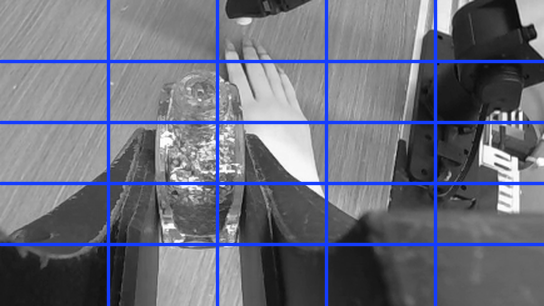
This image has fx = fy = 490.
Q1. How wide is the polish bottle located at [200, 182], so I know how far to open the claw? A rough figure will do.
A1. Approximately 2 cm.

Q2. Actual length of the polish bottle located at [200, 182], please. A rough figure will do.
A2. Approximately 4 cm.

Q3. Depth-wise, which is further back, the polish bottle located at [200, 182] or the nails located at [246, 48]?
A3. The nails.

